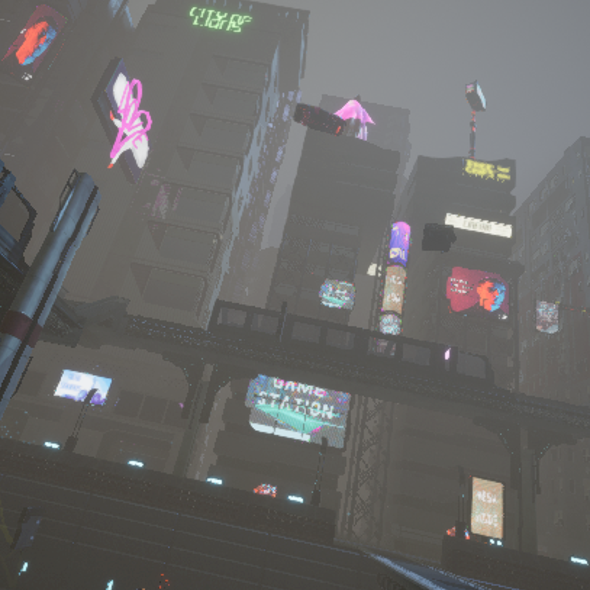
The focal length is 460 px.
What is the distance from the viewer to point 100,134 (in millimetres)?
61701

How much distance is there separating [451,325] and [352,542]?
23793 millimetres

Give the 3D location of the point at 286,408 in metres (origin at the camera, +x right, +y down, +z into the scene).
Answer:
(-0.86, 10.51, 43.88)

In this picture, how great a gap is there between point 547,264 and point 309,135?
3569 centimetres

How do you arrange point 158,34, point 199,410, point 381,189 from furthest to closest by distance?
point 158,34 > point 381,189 > point 199,410

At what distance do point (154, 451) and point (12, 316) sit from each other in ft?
95.9

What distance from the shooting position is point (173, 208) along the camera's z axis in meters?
58.2

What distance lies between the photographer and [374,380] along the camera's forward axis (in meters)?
35.7

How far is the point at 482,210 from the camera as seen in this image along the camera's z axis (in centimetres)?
5418

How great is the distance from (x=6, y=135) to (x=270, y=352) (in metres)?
50.3

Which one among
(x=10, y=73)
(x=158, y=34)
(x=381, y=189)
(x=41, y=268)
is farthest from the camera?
(x=158, y=34)

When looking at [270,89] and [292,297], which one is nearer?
[292,297]

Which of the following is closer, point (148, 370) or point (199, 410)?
point (199, 410)

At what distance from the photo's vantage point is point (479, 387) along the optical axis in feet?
117

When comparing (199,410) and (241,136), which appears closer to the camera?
(199,410)

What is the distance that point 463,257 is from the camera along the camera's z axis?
51247 millimetres

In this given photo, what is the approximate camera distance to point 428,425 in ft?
145

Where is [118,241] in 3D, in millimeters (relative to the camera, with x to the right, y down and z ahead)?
(-21289, -6570, 55370)

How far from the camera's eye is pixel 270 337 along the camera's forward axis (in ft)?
119

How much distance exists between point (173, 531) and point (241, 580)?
5.25 m

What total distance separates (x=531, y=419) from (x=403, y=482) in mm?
12621

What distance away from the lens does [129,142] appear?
2137 inches

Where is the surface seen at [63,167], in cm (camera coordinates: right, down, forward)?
(-3446, -1908, 6799)
